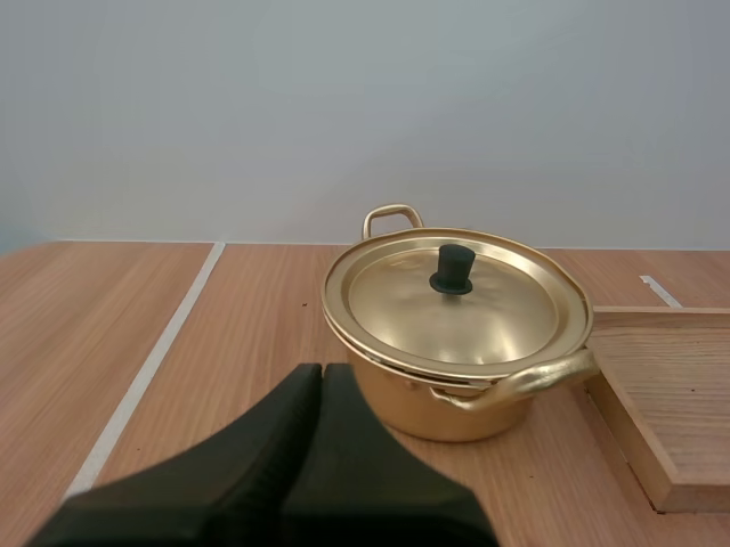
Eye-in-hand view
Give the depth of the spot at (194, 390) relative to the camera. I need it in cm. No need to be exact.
The camera is separated from the spot at (194, 390) by 30 centimeters.
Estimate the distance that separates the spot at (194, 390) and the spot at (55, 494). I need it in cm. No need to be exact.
In the real scene, the spot at (194, 390) and the spot at (55, 494) are separated by 9 centimeters, point to point.
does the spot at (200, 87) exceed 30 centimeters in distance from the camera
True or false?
true
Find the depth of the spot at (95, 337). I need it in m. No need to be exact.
The spot at (95, 337) sits 0.35 meters from the camera.
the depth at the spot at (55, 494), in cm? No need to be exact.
The distance between the lens and the spot at (55, 494) is 24 centimeters.
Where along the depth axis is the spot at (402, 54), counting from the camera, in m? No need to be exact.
The camera is separated from the spot at (402, 54) by 0.40 meters.
